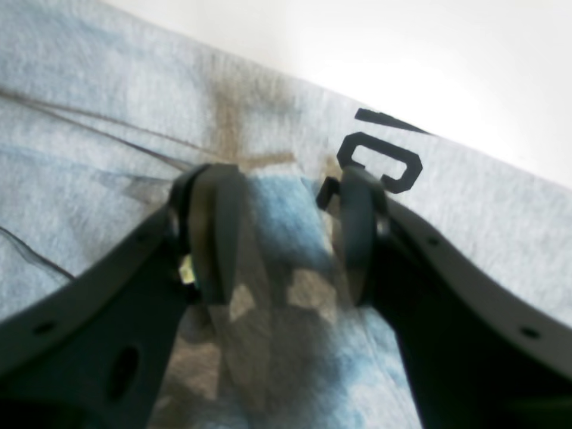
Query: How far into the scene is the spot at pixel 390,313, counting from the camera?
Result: ~88 mm
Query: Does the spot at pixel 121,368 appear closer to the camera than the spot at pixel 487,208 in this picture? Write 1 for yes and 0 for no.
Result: 1
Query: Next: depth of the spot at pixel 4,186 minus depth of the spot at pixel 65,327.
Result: ~135 mm
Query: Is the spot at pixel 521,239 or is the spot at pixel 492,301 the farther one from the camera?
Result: the spot at pixel 521,239
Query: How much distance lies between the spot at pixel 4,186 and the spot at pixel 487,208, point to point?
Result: ~256 mm
